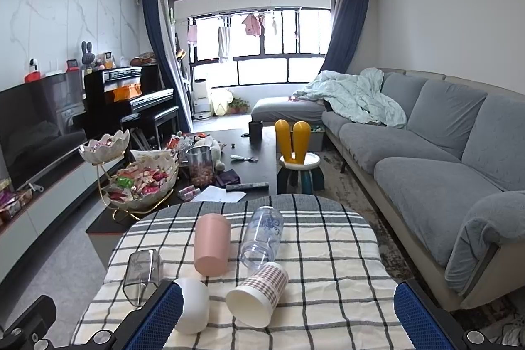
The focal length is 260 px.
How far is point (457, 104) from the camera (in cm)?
131.2
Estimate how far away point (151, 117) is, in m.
2.369
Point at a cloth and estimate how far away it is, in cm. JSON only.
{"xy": [357, 99], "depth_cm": 212.6}
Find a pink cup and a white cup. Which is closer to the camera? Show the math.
Pink cup: at (214, 228), depth ~ 46.6 cm
White cup: at (253, 301), depth ~ 33.2 cm
Depths: 33.2 < 46.6
Answer: white cup
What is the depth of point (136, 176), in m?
0.833
